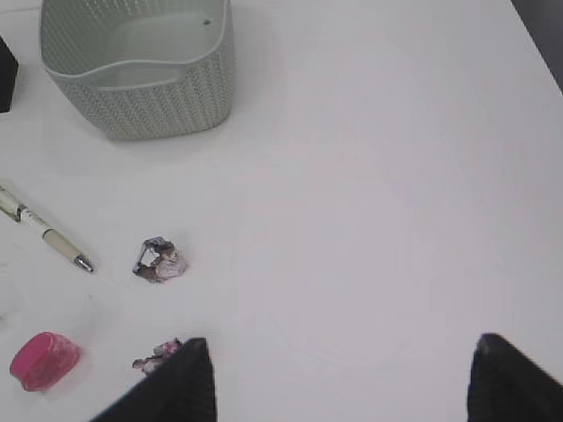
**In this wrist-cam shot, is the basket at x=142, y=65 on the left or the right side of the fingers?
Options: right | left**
left

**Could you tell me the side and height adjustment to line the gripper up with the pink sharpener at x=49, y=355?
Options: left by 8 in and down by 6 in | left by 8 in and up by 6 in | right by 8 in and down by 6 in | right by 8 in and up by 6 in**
left by 8 in and down by 6 in

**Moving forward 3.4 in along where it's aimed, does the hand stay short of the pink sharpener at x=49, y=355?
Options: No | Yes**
Yes

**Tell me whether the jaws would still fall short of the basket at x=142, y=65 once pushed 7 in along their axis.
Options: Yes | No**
Yes

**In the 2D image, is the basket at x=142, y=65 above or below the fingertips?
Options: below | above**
above

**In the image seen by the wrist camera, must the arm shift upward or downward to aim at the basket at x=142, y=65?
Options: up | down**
up

